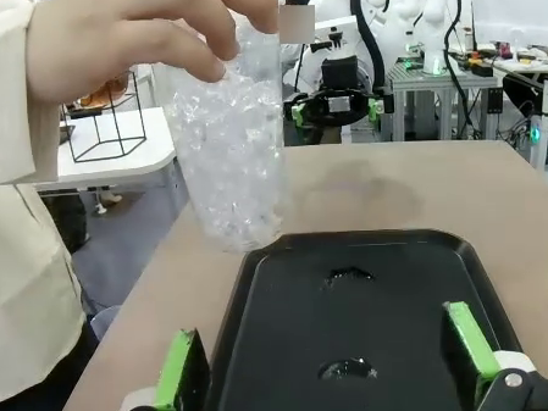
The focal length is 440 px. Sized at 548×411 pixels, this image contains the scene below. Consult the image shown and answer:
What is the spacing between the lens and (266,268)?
49.4 cm

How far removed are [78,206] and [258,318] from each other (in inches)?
89.80

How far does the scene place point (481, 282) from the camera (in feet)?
1.356

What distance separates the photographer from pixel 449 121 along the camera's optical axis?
90.60 inches

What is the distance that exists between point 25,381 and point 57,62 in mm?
358

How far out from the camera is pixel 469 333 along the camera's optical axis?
119 mm

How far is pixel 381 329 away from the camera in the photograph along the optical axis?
0.388 metres

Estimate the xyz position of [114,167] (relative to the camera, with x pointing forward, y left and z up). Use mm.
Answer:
(879, 336, 79)

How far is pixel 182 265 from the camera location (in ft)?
1.738

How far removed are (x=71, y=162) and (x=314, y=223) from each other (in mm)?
657

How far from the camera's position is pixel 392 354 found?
0.359 metres

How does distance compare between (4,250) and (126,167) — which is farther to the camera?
(126,167)

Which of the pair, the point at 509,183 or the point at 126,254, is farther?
the point at 126,254

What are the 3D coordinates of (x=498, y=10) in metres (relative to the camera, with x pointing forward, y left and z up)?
(2.142, -1.274, 1.148)

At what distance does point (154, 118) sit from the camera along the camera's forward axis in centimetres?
121.6

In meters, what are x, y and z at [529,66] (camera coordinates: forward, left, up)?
(2.087, -1.409, 0.792)

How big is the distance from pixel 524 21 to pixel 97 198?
2.958 m

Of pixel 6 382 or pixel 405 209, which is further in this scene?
pixel 405 209

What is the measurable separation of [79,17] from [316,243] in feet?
1.278

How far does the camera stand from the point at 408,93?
2427 mm

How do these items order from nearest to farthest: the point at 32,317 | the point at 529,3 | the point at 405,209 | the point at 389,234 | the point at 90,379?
the point at 90,379 → the point at 32,317 → the point at 389,234 → the point at 405,209 → the point at 529,3

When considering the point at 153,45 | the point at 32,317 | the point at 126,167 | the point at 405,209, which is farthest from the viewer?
the point at 126,167

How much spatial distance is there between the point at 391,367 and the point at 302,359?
78 millimetres
